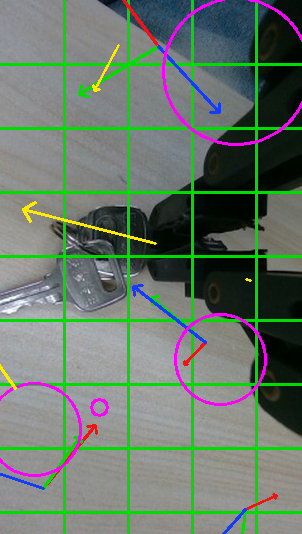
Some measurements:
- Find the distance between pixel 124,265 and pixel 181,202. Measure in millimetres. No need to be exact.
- The distance is about 26 millimetres.
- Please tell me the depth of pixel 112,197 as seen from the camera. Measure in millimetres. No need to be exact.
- The camera is 104 millimetres from pixel 112,197.
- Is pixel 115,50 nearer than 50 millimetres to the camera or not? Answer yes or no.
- No.
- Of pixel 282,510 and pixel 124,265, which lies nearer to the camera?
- I'd say pixel 124,265.
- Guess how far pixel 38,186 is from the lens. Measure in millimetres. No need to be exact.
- About 97 millimetres from the camera.
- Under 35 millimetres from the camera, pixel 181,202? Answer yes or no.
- No.
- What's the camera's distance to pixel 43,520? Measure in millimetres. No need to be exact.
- Close to 97 millimetres.
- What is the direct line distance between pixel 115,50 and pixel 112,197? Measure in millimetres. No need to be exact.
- About 57 millimetres, straight-line.
